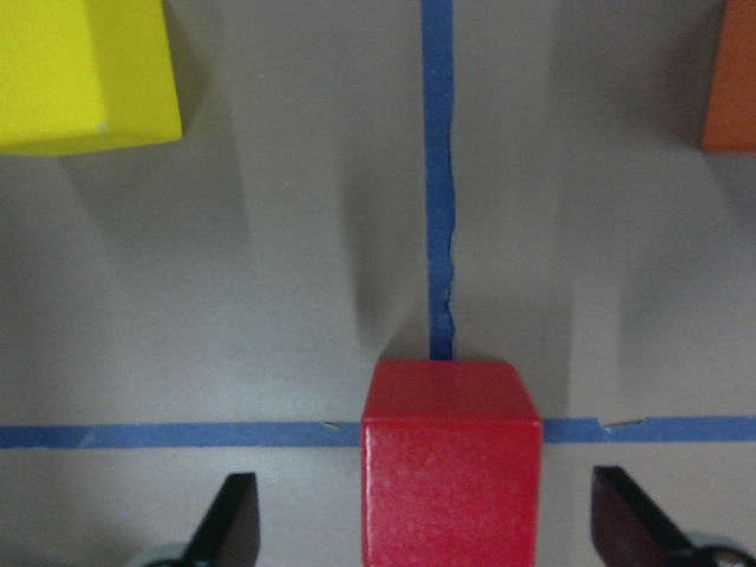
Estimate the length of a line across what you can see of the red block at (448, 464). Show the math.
Actual size: about 4.8 cm
Edges: (363, 464), (539, 464)
Apparent size = 539 - 363 = 176 px
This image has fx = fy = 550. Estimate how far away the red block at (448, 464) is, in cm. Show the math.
Depth = focal length * actual size / apparent size = 550 * 4.8 / 176 = 15.0 cm
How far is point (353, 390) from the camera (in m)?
0.201
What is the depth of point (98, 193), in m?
0.192
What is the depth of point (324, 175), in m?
0.185
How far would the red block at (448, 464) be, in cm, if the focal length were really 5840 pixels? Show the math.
Depth = focal length * actual size / apparent size = 5840 * 4.8 / 176 = 159.3 cm
